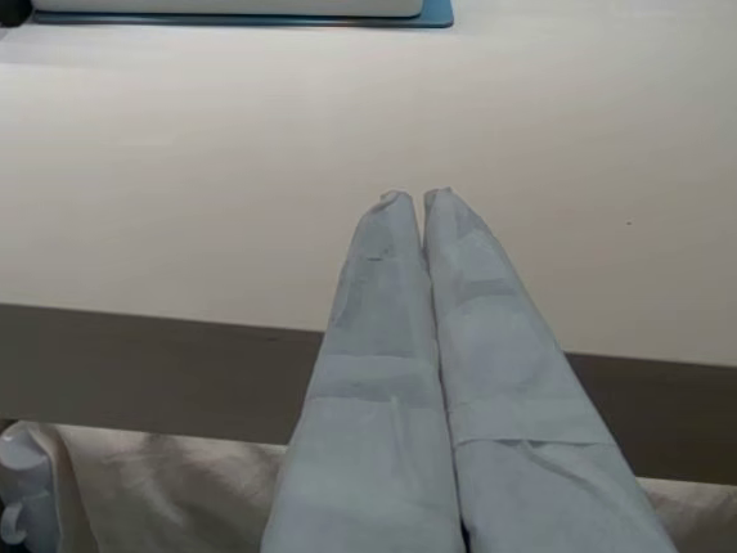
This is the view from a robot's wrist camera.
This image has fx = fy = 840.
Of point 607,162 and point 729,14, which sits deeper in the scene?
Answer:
point 729,14
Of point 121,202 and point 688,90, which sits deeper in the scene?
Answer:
point 688,90
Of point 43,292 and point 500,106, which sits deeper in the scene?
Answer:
point 500,106
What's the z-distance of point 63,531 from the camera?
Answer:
approximately 72.9 centimetres
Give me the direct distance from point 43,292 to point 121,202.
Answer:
approximately 7.3 centimetres
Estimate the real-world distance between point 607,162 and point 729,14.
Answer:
approximately 23.4 centimetres
